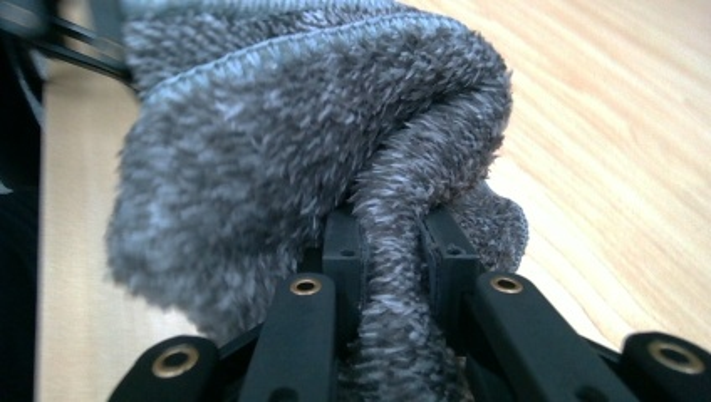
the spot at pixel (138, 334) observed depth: 15.9 centimetres
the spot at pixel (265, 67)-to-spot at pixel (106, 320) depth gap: 8.2 centimetres
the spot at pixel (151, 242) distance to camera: 7.7 centimetres
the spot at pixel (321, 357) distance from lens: 5.3 centimetres
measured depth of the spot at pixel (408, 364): 7.3 centimetres
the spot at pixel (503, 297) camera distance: 6.6 centimetres
